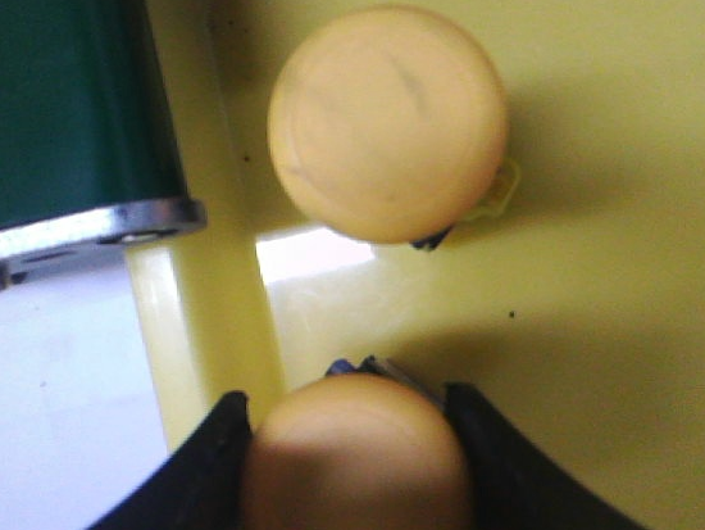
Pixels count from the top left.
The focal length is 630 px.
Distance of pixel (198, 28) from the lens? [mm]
179mm

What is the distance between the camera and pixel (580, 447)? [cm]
17.4cm

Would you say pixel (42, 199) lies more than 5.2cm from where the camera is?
Yes

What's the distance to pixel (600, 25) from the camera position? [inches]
6.7in

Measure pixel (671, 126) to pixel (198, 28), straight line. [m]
0.131m

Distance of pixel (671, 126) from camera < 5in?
No

